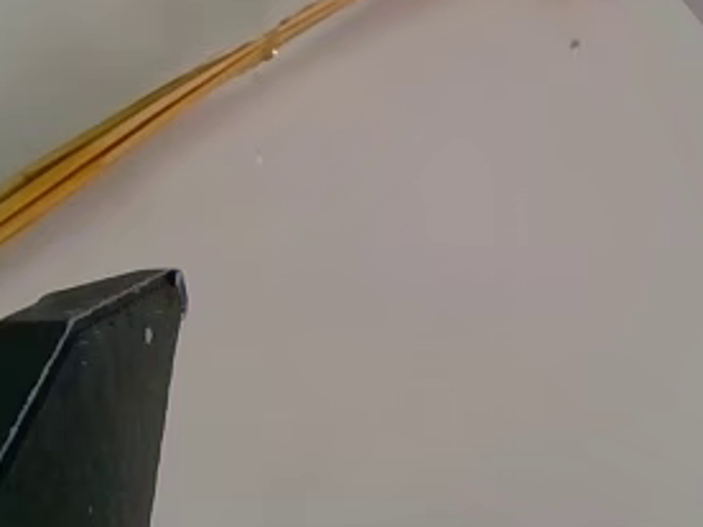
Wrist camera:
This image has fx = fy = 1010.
Between the spot at pixel (8, 210) and the spot at pixel (396, 82), which is nearer the lens?
The spot at pixel (8, 210)
Estimate depth: the spot at pixel (184, 133). I need it in millimeters. No need to be exact.
253 mm
how far away is the spot at pixel (120, 202) from the camera in this shot
I need it in millimeters. No need to be exact.
237 mm
What's the depth to the spot at pixel (276, 49), in millimeters? No need to be exact.
273 mm
